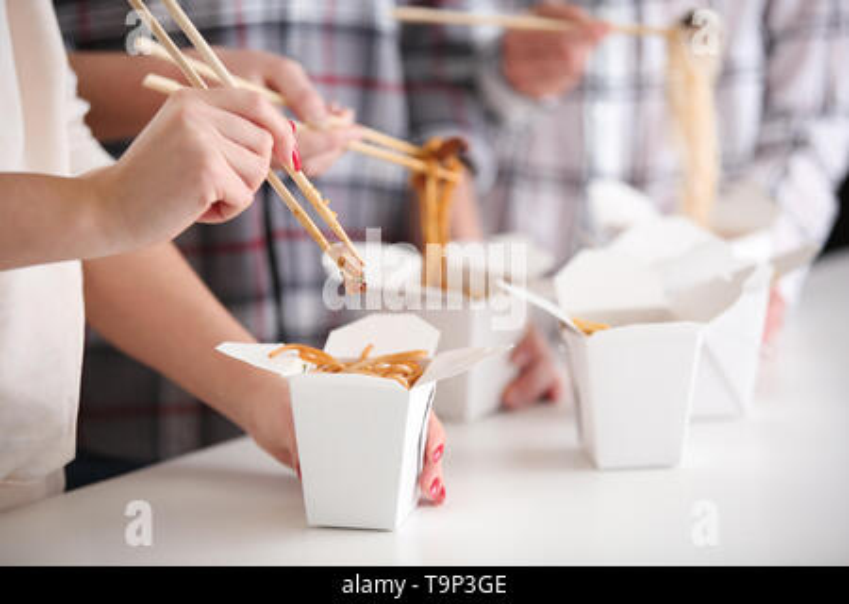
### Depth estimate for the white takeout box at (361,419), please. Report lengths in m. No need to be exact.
I'd say 0.86 metres.

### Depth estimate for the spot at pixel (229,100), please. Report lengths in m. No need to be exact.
I'd say 0.81 metres.

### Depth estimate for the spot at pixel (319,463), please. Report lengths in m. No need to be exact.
I'd say 0.88 metres.

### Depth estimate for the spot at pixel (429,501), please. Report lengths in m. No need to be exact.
I'd say 0.94 metres.

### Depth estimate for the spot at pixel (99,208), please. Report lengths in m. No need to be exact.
I'd say 0.77 metres.

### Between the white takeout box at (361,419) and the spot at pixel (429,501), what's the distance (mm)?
~110 millimetres

